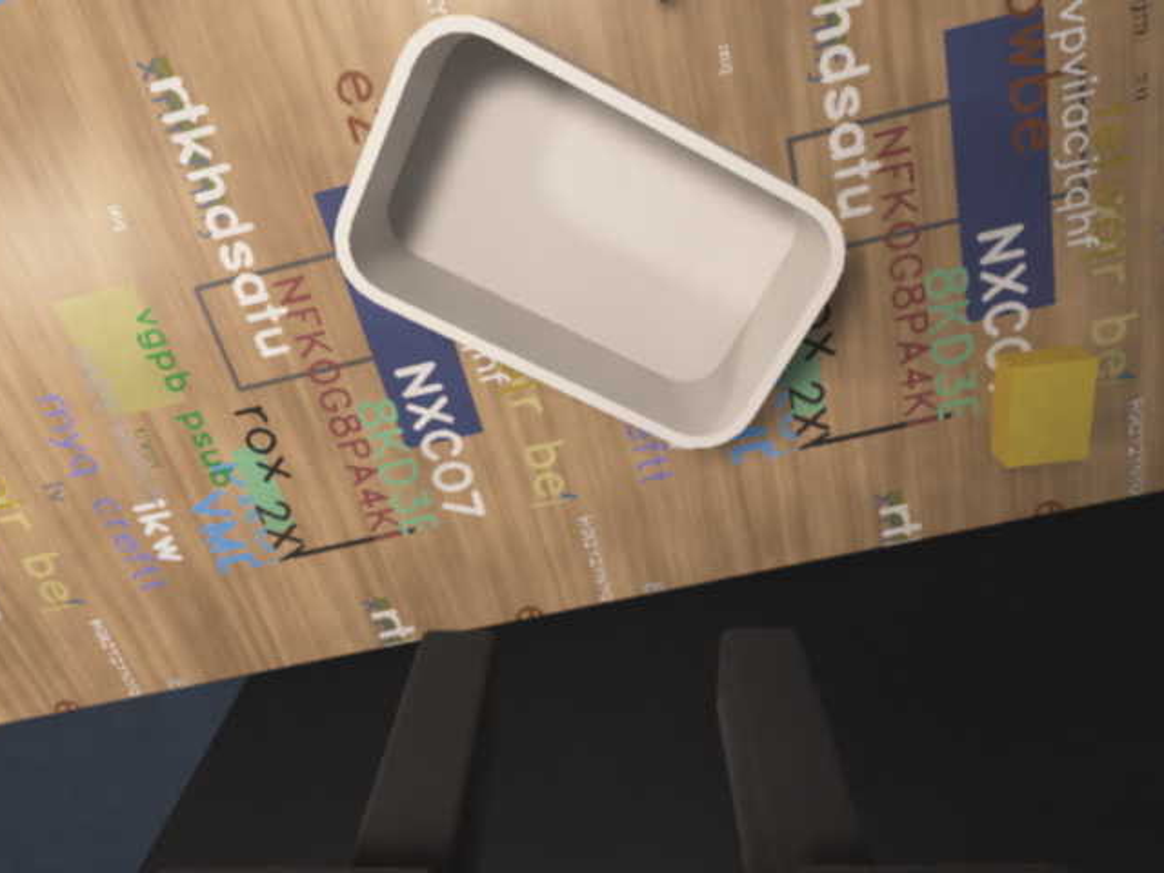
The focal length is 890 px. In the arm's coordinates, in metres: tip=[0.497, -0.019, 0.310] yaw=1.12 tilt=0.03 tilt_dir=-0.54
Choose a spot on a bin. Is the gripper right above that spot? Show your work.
Bin: pixel (582, 233)
Going straight down, the gripper lands at: (608, 195)
Offset right in the image: about -0.011 m
Offset up in the image: about -0.016 m
Image right, in the arm's axes = (cos(yaw), sin(yaw)) = (cos(1.12), sin(1.12)) = (0.436, 0.900)
Image up, in the arm's axes = (-sin(yaw), cos(yaw)) = (-0.900, 0.436)
Move = offset right * image right + offset up * image up = -0.011 * (0.436, 0.900) + (-0.016) * (-0.900, 0.436) = (0.010, -0.017) m
New position = tip + move = (0.497, -0.019) + (0.010, -0.017) = (0.507, -0.036) m
Length of the move = sqrt(0.010^2 + (-0.017)^2) = 0.01972 m
Lined up (within 0.02 m)? 0.01972 < 0.02, so yes
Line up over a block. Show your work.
Block: pixel (1043, 406)
Going straight down, the gripper lands at: (608, 195)
Offset right in the image: about 0.194 m
Offset up in the image: about -0.091 m
Image right, in the arm's axes = (cos(yaw), sin(yaw)) = (cos(1.12), sin(1.12)) = (0.436, 0.900)
Image up, in the arm's axes = (-sin(yaw), cos(yaw)) = (-0.900, 0.436)
Move = offset right * image right + offset up * image up = 0.194 * (0.436, 0.900) + (-0.091) * (-0.900, 0.436) = (0.166, 0.135) m
New position = tip + move = (0.497, -0.019) + (0.166, 0.135) = (0.663, 0.116) m
Length of the move = sqrt(0.166^2 + 0.135^2) = 0.214 m
Lined up already (within 0.02 m)? 0.214 >= 0.02, so no
